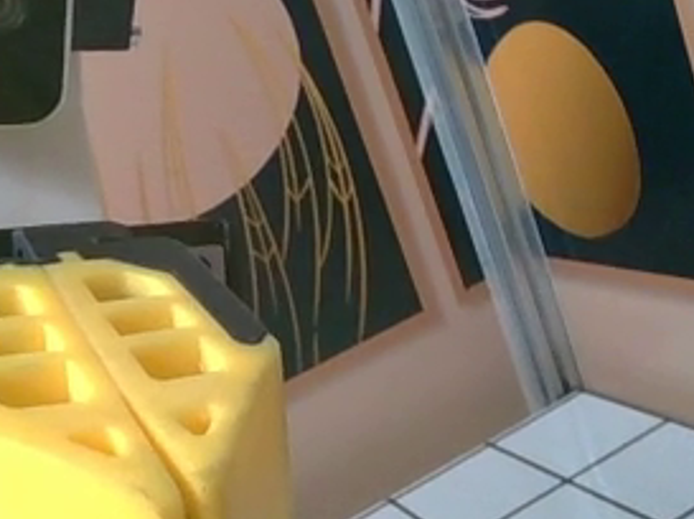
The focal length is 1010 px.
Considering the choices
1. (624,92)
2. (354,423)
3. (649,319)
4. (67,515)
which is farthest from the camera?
(354,423)

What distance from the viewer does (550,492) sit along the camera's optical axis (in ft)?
2.547

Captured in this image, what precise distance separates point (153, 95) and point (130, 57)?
0.035 m

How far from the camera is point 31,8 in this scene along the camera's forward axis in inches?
6.33

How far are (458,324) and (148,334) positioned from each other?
80.1 centimetres

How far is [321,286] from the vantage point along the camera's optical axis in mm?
864

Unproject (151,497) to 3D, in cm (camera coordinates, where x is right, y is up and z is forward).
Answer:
(-2.1, -2.5, 10.4)

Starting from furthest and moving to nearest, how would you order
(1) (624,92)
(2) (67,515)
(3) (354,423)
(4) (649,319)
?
(3) (354,423) > (4) (649,319) > (1) (624,92) > (2) (67,515)

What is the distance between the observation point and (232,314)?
0.145m

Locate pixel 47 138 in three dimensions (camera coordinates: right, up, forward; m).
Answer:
(-0.052, 0.021, 0.170)

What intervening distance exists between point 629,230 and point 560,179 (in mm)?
74

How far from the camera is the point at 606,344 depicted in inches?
35.18

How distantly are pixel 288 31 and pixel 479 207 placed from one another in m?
0.229

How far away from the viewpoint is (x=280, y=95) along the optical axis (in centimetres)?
83.1

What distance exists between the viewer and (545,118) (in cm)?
83.1

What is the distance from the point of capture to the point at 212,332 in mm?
139

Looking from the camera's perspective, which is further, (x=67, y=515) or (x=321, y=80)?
(x=321, y=80)

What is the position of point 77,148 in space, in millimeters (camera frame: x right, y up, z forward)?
(-48, 20, 174)

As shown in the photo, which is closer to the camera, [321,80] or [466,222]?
[321,80]

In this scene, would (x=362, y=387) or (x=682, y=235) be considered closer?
(x=682, y=235)

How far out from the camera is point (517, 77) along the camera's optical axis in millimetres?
839

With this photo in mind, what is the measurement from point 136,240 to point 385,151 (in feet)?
2.357

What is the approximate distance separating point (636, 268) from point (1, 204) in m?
0.707
